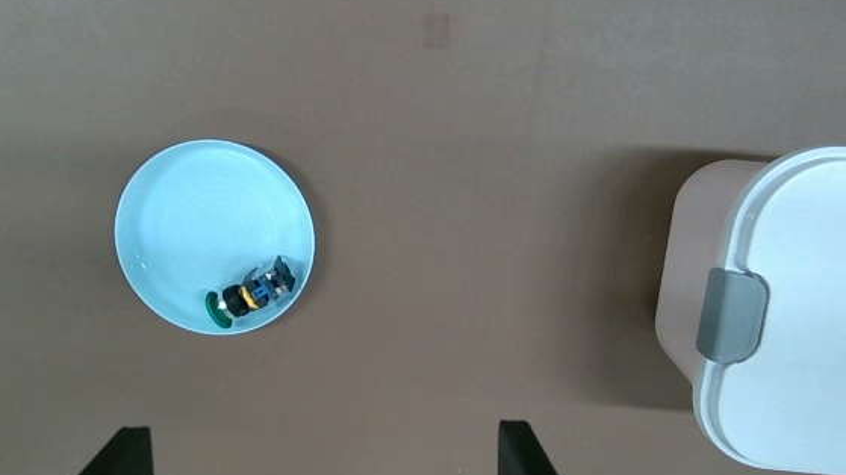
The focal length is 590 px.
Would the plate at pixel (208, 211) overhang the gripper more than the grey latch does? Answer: Yes.
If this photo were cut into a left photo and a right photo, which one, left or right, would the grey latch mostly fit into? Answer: Right.
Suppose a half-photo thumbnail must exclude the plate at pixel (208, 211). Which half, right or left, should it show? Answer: Right.
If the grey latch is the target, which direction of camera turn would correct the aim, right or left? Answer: Right.
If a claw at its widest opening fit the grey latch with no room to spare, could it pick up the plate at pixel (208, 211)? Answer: No.
